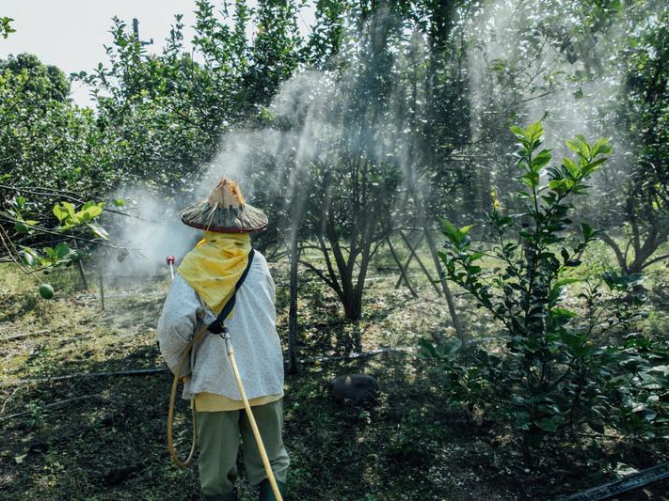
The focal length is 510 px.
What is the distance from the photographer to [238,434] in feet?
8.83

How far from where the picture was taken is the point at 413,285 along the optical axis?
33.2 feet

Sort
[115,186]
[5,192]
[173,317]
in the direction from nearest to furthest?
[173,317] < [5,192] < [115,186]

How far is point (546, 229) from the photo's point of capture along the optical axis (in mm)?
2926

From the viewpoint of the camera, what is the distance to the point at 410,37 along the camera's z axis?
16.3 ft

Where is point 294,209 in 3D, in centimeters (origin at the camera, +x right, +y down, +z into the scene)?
(-43, -44, 543)

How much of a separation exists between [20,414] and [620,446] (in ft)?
16.0

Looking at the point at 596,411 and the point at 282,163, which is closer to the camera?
the point at 596,411

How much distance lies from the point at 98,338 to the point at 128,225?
2006 millimetres

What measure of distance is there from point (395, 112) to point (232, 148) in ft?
5.53

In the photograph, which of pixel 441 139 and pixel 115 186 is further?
pixel 115 186

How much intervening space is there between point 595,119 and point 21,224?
19.3 feet

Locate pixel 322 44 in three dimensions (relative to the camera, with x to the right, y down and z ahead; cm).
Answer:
(-11, -192, 480)

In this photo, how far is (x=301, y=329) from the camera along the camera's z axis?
7014 mm

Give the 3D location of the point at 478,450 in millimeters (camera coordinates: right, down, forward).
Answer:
(1053, 1466, 3761)

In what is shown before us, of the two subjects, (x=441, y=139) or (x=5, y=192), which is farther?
(x=441, y=139)

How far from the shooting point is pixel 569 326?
6950 mm

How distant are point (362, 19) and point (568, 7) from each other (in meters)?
1.89

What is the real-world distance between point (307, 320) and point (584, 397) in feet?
15.7

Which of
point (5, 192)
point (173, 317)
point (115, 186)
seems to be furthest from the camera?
point (115, 186)

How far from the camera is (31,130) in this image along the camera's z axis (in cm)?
606

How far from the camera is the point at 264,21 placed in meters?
4.83

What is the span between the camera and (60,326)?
24.5ft
